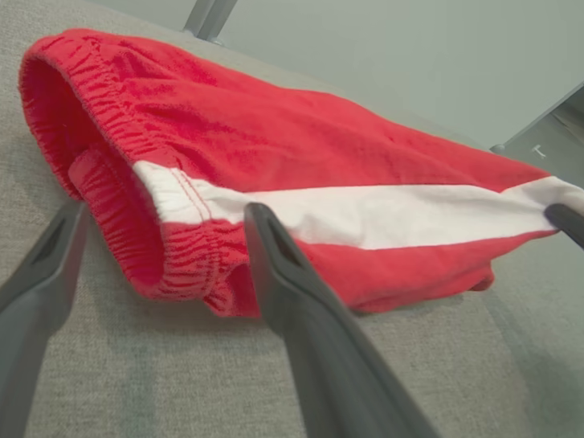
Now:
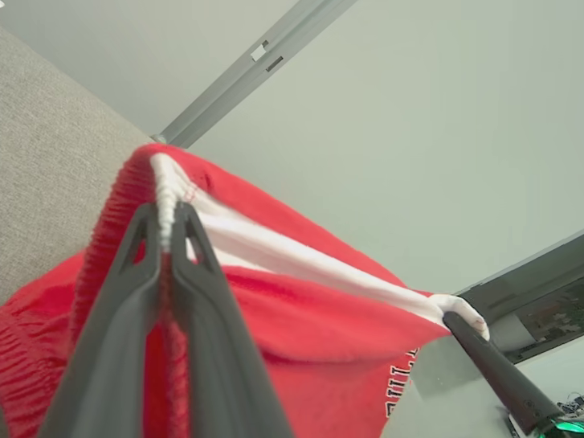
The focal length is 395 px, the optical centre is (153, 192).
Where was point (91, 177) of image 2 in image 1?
hidden
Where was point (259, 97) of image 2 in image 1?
out of view
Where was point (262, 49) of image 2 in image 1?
out of view
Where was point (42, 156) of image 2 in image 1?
hidden
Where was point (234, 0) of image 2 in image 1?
out of view
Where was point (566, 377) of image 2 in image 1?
out of view
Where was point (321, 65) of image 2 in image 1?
out of view
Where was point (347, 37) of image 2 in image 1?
out of view
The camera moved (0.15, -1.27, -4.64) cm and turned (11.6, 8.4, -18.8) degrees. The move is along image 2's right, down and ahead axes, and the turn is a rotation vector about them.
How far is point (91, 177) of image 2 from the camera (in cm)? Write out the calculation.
Match in image 1: hidden, so can't triangulate
Depth by eye ≈ 29.5 cm
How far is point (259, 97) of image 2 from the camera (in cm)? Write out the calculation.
Match in image 1: out of view, so can't triangulate
Depth by eye ≈ 75.3 cm
